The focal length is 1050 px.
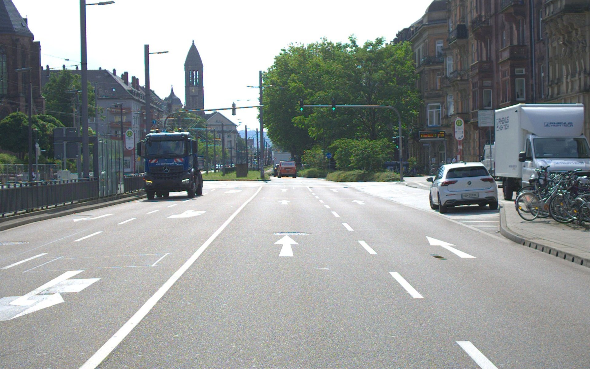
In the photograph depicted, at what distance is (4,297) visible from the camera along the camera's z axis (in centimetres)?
1335

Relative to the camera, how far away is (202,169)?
2123 inches

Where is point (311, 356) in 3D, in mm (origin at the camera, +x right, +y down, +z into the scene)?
(149, 1446, 8712)

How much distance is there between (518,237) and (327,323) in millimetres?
12004

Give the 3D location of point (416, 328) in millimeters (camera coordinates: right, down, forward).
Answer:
(1206, 1433, 10268)

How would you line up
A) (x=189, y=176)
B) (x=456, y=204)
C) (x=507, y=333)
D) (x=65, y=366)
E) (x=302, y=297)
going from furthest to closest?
(x=189, y=176), (x=456, y=204), (x=302, y=297), (x=507, y=333), (x=65, y=366)

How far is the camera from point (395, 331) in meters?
10.1

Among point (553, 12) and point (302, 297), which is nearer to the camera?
point (302, 297)

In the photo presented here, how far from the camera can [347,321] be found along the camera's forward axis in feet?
35.1

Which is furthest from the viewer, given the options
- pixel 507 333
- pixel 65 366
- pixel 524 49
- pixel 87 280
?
pixel 524 49

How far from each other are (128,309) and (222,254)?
6.64 m

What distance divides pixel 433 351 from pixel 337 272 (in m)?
6.69

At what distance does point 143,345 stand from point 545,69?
60967 mm

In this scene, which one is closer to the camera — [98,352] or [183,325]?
[98,352]

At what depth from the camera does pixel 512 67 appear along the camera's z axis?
70390mm

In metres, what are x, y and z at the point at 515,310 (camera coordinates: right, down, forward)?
(2.45, 1.41, 11.57)

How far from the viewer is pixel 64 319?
11009 mm

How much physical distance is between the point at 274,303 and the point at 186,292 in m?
1.40

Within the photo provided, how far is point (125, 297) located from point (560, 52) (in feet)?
180

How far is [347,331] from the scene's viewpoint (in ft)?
33.0

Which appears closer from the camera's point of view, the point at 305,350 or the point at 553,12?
the point at 305,350

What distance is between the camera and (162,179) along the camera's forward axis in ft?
176

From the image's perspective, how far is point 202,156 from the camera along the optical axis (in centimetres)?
5398
